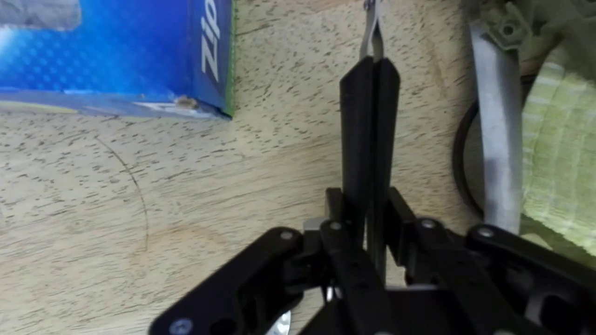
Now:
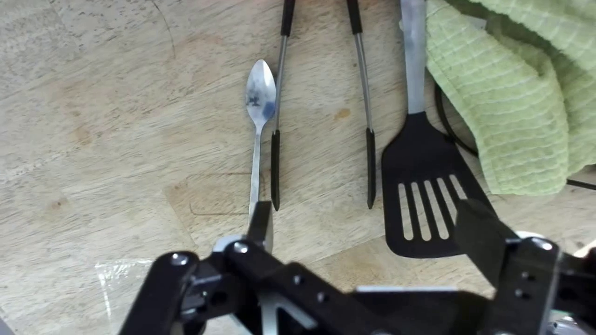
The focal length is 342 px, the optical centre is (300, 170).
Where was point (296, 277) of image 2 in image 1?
on the gripper
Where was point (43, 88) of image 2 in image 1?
out of view
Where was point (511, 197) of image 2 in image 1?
out of view
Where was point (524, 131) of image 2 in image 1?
out of view
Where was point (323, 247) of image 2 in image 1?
out of view
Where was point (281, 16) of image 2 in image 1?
[308, 217]
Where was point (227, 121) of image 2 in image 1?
out of view
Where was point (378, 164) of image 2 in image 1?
out of view
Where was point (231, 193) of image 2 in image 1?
out of view
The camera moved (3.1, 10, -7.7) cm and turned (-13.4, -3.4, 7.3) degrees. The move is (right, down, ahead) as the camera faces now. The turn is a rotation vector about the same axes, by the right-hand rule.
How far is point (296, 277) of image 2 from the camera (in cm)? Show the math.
In image 1: it moves with the camera, so can't triangulate
Depth ≈ 9.1 cm
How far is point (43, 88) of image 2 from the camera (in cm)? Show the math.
In image 1: out of view, so can't triangulate
Depth ≈ 28.5 cm
